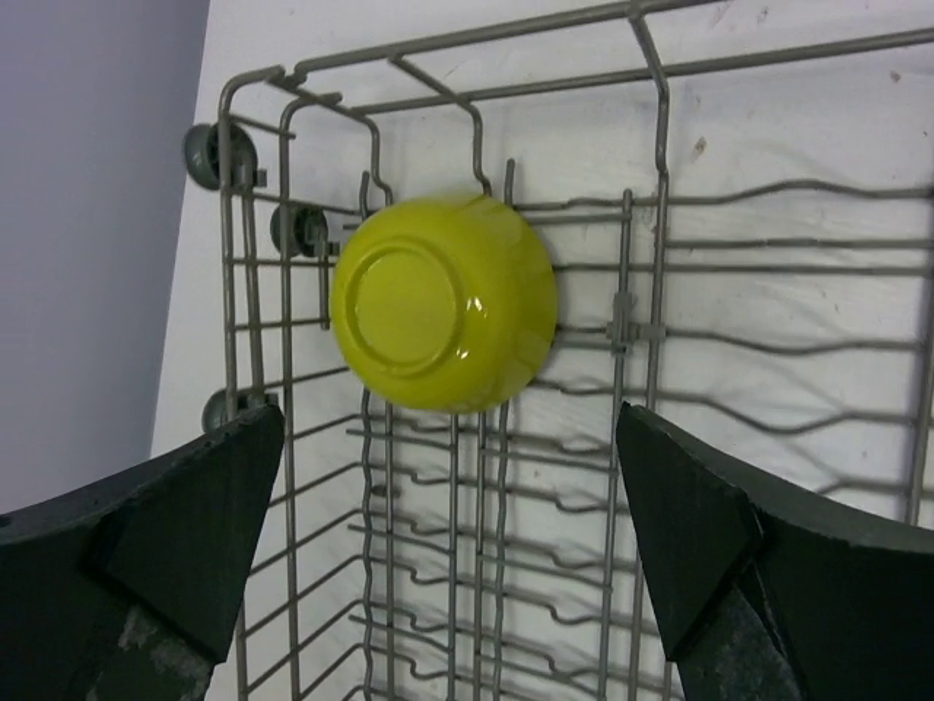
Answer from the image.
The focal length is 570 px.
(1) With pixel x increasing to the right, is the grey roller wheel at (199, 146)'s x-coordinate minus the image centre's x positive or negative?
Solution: Negative.
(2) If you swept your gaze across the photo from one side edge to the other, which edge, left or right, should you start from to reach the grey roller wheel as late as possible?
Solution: Right.
